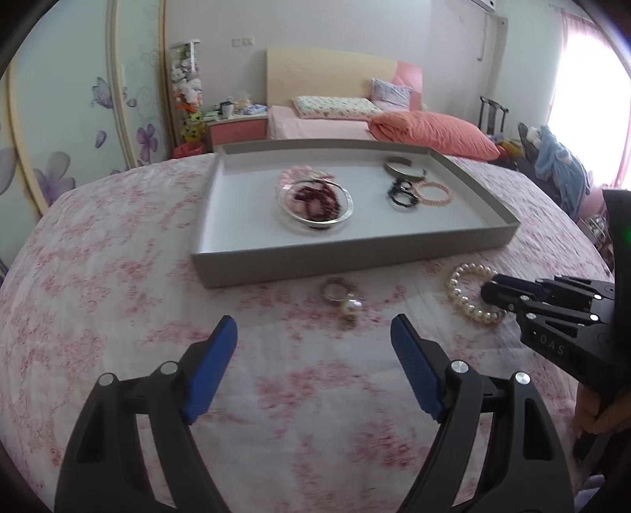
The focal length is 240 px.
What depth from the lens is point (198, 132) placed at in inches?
63.37

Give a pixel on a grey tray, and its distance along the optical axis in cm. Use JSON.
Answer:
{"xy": [355, 257], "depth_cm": 17.0}

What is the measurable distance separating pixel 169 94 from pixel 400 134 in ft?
6.044

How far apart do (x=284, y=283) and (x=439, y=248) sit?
0.430 ft

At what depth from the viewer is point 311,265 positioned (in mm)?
166

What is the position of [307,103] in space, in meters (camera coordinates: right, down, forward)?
(-0.050, -1.145, 1.541)

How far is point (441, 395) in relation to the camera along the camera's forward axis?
0.061m

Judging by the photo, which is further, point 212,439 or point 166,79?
point 166,79

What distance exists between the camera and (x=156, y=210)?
0.229m

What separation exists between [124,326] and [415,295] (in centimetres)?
22.0

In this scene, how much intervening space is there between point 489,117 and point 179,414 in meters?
2.937

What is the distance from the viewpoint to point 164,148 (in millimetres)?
1580

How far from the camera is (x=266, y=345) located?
13.8 cm

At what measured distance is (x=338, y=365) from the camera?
0.132 meters

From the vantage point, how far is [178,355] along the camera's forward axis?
12.5 cm

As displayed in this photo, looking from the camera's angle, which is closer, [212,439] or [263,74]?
[212,439]

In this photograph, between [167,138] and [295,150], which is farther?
[167,138]

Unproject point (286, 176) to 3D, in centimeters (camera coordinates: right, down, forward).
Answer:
(-3.2, -9.1, 26.2)

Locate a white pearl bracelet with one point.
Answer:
(459,271)
